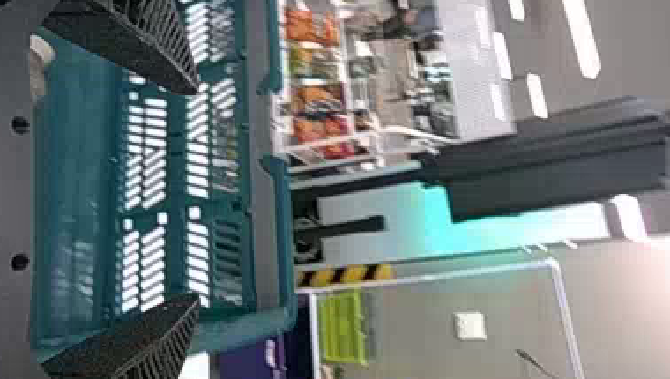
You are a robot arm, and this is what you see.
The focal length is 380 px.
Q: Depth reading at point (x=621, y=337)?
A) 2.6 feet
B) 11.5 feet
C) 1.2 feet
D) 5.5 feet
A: D
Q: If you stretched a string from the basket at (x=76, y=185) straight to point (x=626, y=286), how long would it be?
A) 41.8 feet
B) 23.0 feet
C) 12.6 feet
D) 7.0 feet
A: D
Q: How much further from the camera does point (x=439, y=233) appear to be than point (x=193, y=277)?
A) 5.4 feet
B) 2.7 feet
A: A
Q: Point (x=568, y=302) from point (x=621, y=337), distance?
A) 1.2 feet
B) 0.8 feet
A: B
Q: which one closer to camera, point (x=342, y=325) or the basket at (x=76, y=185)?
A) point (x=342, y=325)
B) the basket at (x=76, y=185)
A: B
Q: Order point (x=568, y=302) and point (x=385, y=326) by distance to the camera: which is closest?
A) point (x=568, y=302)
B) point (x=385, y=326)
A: A
